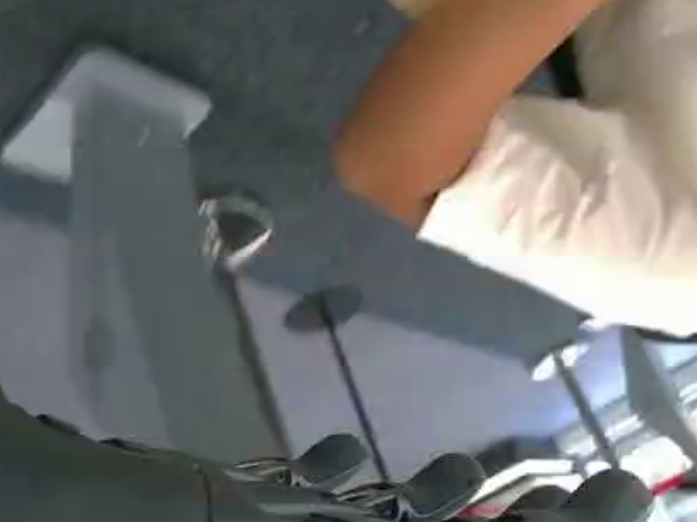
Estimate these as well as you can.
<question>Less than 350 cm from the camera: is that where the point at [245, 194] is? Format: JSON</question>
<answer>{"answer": true}</answer>
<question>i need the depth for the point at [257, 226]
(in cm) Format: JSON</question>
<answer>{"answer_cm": 191}</answer>
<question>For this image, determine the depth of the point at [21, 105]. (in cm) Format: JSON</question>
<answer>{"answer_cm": 141}</answer>
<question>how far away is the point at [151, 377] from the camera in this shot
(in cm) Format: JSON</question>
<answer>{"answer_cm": 111}</answer>
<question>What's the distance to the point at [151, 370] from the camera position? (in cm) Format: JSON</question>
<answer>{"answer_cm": 112}</answer>
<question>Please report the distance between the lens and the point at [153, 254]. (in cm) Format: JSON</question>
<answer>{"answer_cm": 127}</answer>
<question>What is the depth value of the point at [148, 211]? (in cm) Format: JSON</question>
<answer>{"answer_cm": 132}</answer>
